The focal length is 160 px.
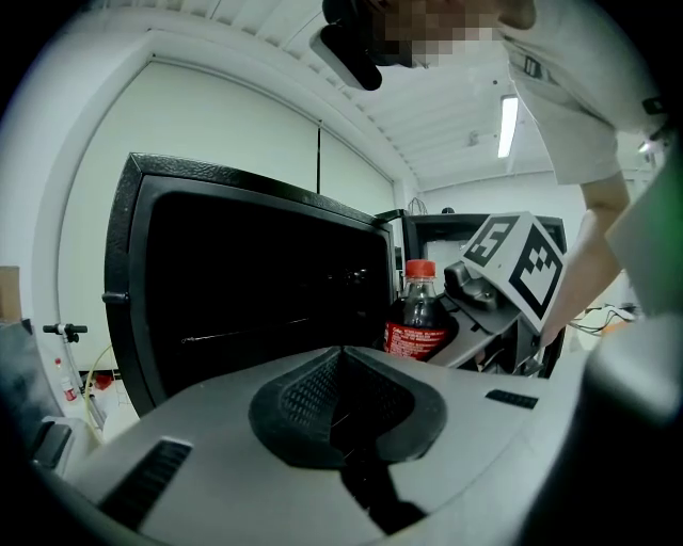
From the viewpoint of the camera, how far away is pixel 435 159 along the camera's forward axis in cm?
200.5

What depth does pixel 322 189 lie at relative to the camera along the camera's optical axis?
4.319ft

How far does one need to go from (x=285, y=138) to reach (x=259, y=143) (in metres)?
0.24

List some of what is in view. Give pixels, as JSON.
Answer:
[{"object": "black fridge", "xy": [256, 288]}]

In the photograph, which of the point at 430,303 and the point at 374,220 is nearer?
the point at 430,303

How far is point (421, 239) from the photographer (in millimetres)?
255

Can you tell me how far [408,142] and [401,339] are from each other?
261.1 centimetres

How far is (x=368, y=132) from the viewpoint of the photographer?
4.915 ft

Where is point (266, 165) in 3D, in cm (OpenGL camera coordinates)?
(-53.2, 75.2, -94.9)

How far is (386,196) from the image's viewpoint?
216.7cm

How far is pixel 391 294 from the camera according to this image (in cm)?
30.3

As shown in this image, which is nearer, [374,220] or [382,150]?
[374,220]

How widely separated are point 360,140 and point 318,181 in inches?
32.62

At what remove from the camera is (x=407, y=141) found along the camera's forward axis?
1741 millimetres

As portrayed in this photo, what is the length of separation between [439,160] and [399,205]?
1002 mm

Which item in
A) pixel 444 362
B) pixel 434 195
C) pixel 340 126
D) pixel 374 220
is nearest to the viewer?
pixel 444 362

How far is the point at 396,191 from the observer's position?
2.35m

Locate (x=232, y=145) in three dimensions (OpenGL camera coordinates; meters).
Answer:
(-0.713, 0.827, -0.761)
